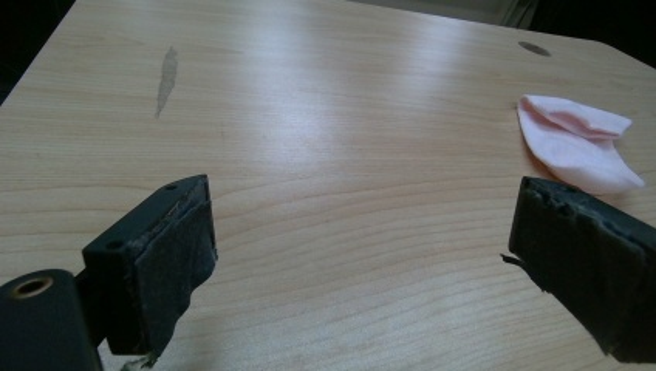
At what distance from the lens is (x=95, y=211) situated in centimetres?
12.8

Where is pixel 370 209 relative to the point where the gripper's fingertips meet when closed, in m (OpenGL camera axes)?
(0.011, -0.005, -0.052)

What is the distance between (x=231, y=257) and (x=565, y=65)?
535 mm

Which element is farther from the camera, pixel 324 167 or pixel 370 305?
pixel 324 167

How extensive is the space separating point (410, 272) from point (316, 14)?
33.0cm

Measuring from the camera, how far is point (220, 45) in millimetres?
260

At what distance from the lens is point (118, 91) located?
186 mm

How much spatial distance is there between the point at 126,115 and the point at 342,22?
0.918 ft

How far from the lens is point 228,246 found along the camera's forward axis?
0.13 metres

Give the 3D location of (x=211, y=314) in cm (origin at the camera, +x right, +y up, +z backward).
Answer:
(-3.8, -4.3, -11.0)

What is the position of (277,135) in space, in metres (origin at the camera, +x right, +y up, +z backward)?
(-0.028, 0.028, -0.191)

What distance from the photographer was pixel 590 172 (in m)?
0.21

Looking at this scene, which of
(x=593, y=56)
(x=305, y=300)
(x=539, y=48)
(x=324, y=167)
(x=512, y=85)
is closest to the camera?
(x=305, y=300)

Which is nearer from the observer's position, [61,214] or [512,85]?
[61,214]

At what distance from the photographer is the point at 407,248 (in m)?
0.15

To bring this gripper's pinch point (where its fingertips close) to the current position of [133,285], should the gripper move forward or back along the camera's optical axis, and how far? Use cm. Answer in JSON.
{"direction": "back", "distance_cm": 5.1}

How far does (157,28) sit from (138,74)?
0.08 meters

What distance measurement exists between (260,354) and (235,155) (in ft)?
0.32

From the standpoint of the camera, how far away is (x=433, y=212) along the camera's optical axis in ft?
0.57

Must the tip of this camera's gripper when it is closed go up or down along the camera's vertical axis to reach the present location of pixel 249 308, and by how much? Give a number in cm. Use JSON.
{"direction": "down", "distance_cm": 3.6}

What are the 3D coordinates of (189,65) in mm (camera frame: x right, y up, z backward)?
(-93, 81, -226)

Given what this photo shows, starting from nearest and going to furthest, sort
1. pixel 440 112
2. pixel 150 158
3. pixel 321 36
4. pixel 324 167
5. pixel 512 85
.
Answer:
pixel 150 158 < pixel 324 167 < pixel 440 112 < pixel 321 36 < pixel 512 85

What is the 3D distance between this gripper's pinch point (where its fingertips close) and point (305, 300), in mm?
41

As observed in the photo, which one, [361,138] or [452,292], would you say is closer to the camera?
[452,292]

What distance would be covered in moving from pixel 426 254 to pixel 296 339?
2.82 inches

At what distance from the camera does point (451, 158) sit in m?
0.22

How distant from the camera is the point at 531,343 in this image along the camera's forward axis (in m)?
0.13
